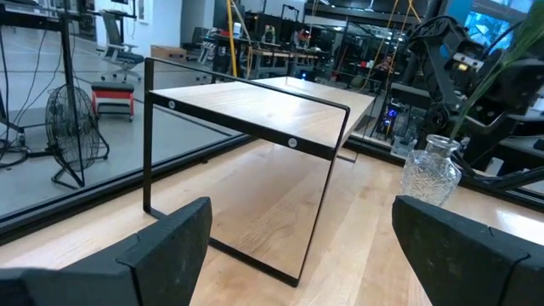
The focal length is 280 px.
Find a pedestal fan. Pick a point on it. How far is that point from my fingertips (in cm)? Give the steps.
Where the fingertips would meet: at (299, 203), depth ≈ 11.0 cm
Pedestal fan: at (74, 136), depth ≈ 155.8 cm
Forward = object depth - fingertip depth = 155.8 - 11.0 = 144.8 cm
Right of the fingertips ≈ -115.3 cm
Down from the fingertips ≈ -12.9 cm
Total distance = √(forward² + right² + down²) = √(144.8² + (-115.3)² + (-12.9)²) = 185.5 cm
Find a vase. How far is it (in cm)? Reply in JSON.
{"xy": [431, 174], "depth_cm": 37.9}
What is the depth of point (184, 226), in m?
0.082
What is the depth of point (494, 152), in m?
0.838
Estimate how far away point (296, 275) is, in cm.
27.9
